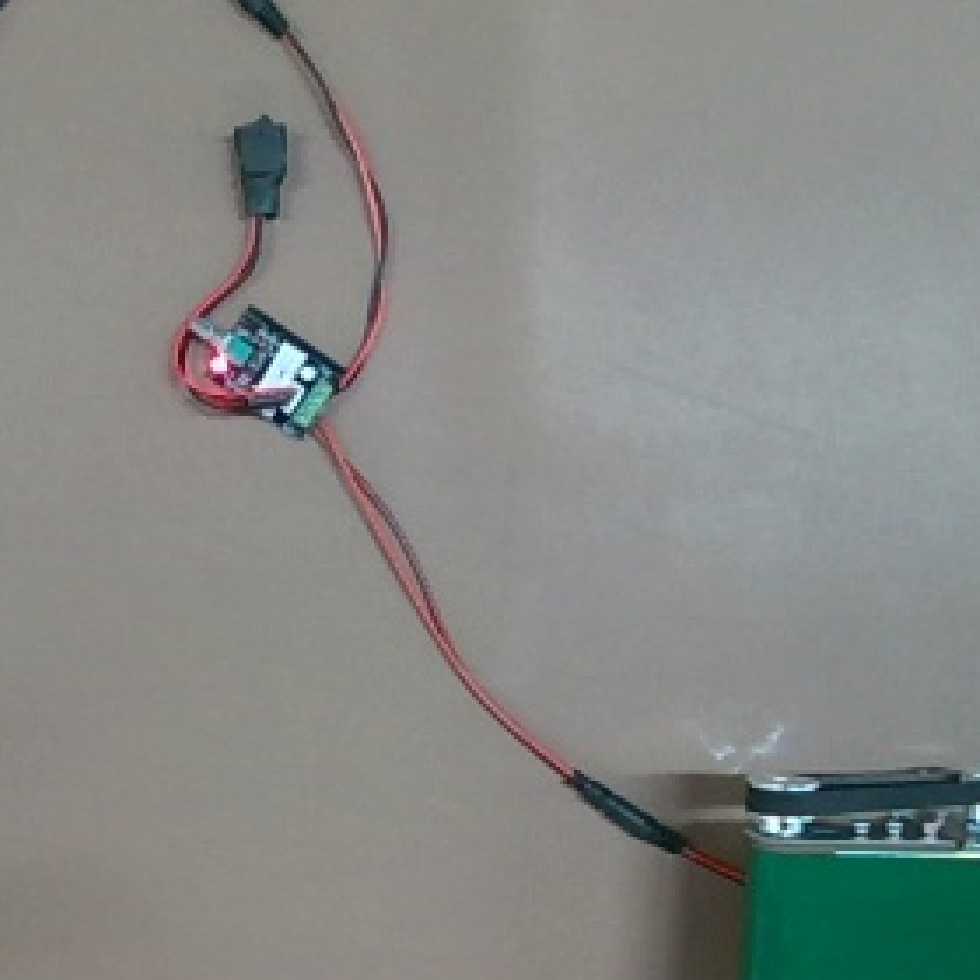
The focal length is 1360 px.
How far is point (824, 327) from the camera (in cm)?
57.9
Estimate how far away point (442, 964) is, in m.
0.611
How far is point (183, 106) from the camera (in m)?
0.558
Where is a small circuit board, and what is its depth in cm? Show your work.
Position in the image: (278, 369)
Opposite edges: (228, 337), (327, 408)
Span in the image = √((327 - 228)² + (408 - 337)²) = 122 px
Actual span ≈ 5.1 cm
Distance from the camera = focal length · actual span / span in the image = 1360 · 5.1 / 122 = 56.9 cm
